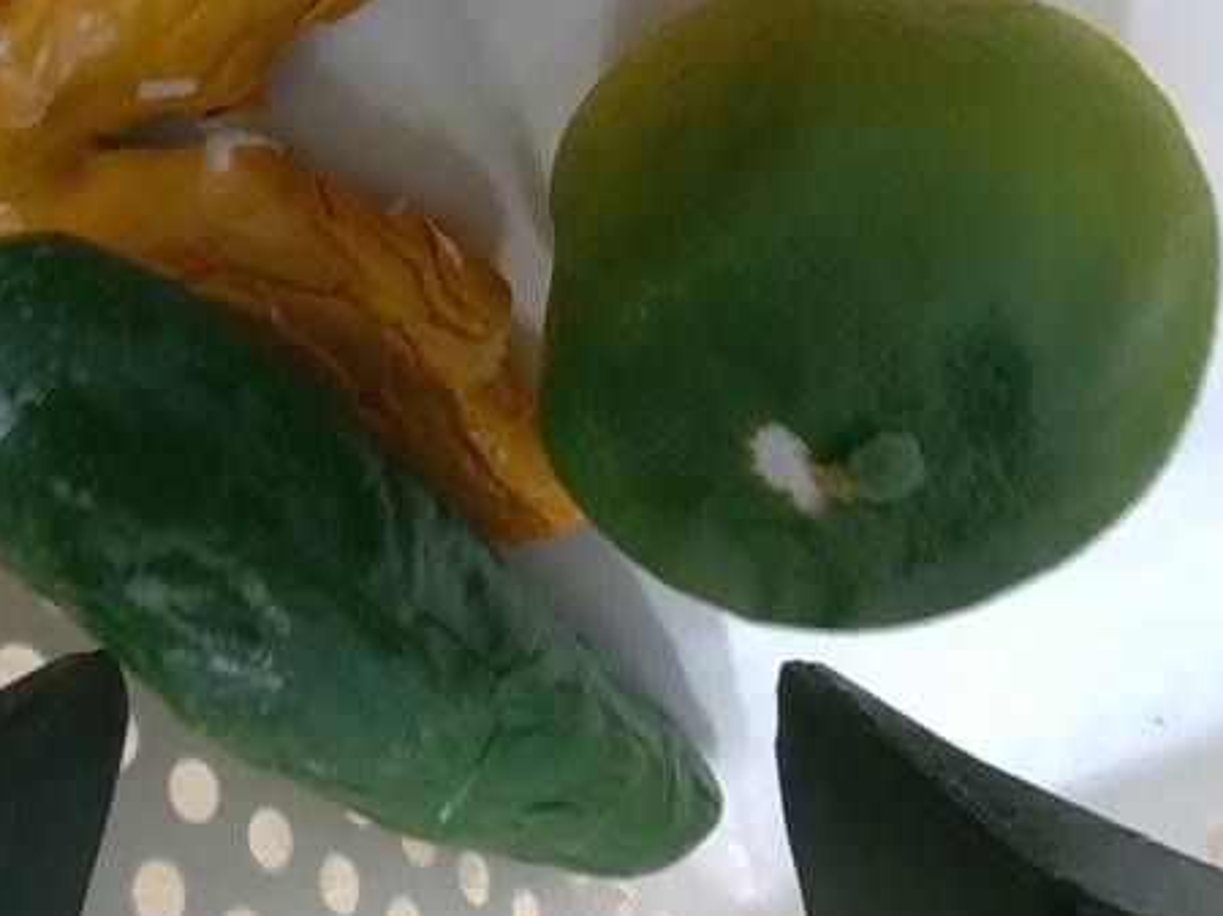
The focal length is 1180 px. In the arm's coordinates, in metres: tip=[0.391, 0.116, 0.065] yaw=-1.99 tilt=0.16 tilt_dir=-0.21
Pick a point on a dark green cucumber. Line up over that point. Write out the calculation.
Dark green cucumber: at (156, 468)
Spot straight below the gripper: (446, 674)
Error right in the image ≈ -0.031 m
Error up in the image ≈ 0.032 m
Image right, in the arm's axes = (cos(yaw), sin(yaw)) = (cos(-1.99), sin(-1.99)) = (-0.407, -0.913)
Image up, in the arm's axes = (-sin(yaw), cos(yaw)) = (0.913, -0.407)
Move = error right · image right + error up · image up = -0.031 · (-0.407, -0.913) + 0.032 · (0.913, -0.407) = (0.042, 0.015) m
Goal = tip + move = (0.391, 0.116) + (0.042, 0.015) = (0.433, 0.131) m
Distance to move = √(0.042² + 0.015²) = 0.045 m
Lined up to begin with (within 0.02 m)? 0.045 ≥ 0.02, so no
